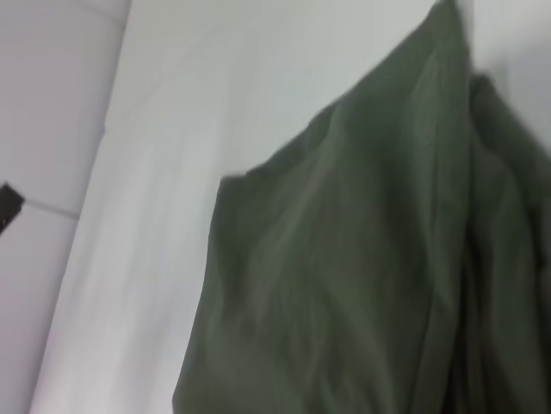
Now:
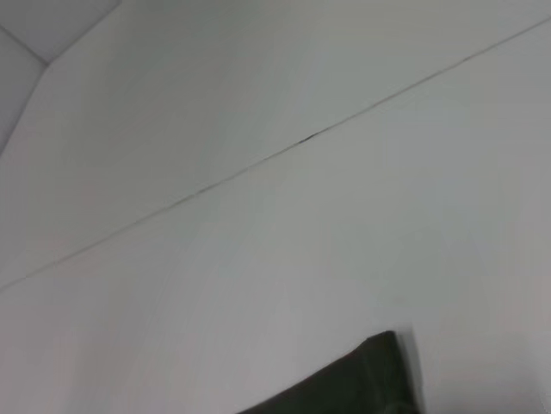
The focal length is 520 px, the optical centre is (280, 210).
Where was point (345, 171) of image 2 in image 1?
out of view
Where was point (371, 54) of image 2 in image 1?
out of view
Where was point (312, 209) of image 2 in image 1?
out of view
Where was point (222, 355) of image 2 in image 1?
[320, 73]
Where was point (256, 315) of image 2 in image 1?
[344, 37]
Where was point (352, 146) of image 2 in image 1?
out of view
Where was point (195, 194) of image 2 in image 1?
out of view
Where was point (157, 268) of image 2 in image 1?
[269, 29]
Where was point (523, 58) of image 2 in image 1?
out of view
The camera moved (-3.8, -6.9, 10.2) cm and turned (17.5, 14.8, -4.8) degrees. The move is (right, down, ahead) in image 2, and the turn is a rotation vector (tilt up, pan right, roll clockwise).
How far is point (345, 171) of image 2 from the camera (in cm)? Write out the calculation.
Match in image 1: out of view, so can't triangulate
Estimated depth ≈ 34.1 cm
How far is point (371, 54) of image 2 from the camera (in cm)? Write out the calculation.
Match in image 1: out of view, so can't triangulate
Estimated depth ≈ 39.3 cm
